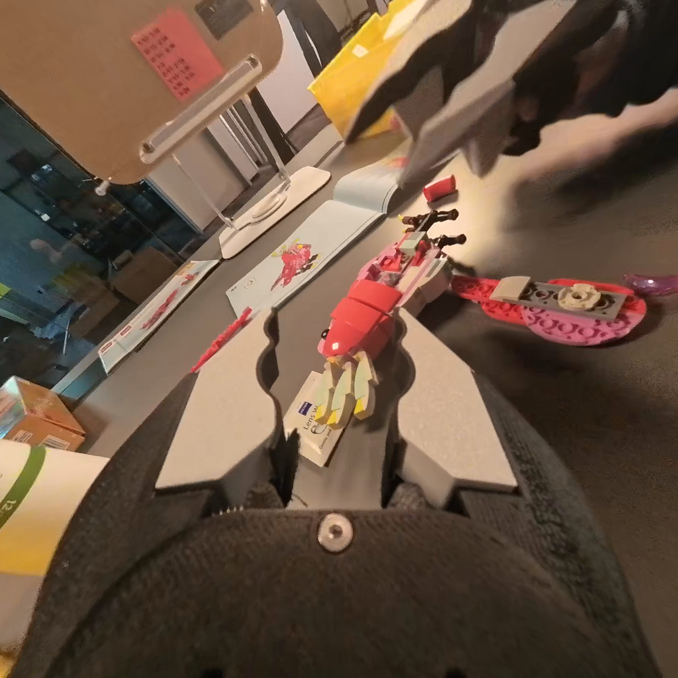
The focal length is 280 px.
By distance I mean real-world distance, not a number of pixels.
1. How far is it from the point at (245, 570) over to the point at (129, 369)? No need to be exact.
Approximately 0.45 meters.
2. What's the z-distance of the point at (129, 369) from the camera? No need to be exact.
Maybe 0.40 meters.
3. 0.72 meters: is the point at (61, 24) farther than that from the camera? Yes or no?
No
